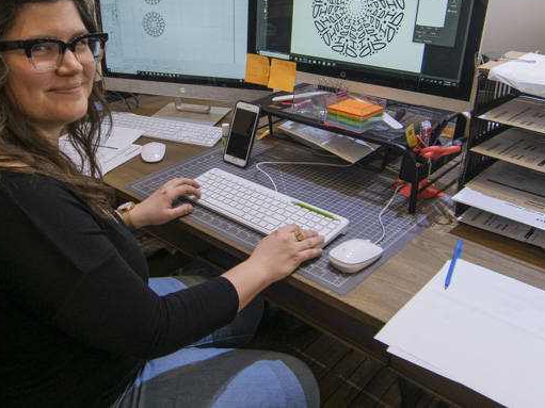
### What's the span of the black eyeglasses seen at <58, 49> along its longest direction, in centimeters? Roughly is fine. Leave out the unit.
13

### So how far away from us is the white keyboard seen at <262, 206> in this picture, in centimeters? Roughly is fine. Leave out the unit.
98

